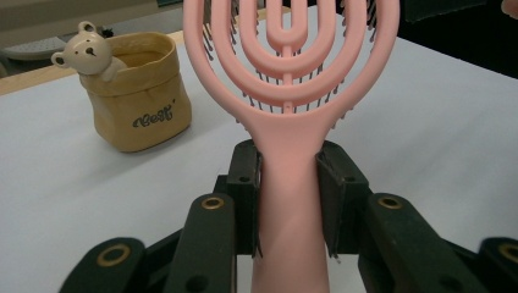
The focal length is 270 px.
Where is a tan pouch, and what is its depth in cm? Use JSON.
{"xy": [141, 103], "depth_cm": 20.7}
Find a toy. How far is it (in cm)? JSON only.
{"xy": [87, 56], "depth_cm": 16.7}
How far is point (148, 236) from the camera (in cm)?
18.2
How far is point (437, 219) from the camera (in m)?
0.189
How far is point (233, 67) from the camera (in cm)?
8.2
